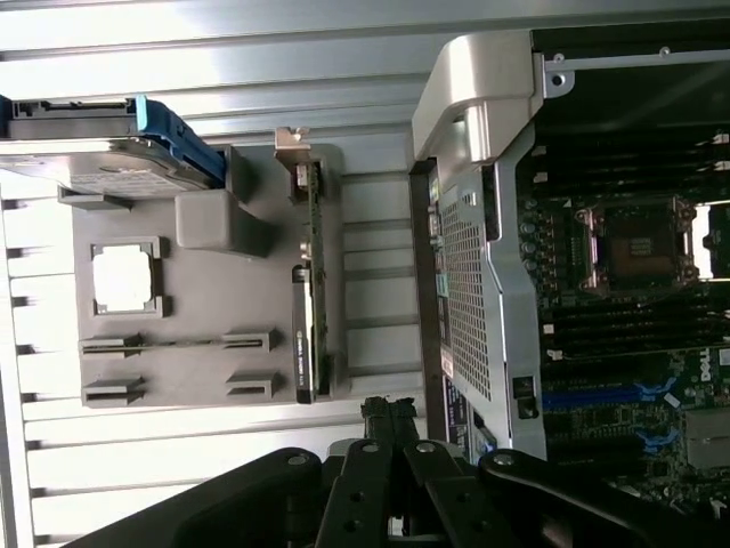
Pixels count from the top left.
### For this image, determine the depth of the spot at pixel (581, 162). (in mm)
351 millimetres

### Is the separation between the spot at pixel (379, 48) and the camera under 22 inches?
Yes

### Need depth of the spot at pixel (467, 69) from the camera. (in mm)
204 millimetres

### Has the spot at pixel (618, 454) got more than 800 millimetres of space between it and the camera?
No

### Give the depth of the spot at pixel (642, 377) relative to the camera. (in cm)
35.8 centimetres

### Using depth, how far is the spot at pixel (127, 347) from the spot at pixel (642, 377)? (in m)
0.405 metres

